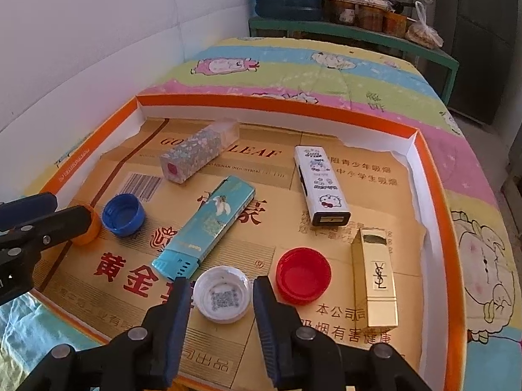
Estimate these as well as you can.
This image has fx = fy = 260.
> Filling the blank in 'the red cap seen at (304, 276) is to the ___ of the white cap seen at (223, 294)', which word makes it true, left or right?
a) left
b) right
b
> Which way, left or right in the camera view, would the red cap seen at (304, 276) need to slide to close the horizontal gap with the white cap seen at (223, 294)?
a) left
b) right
a
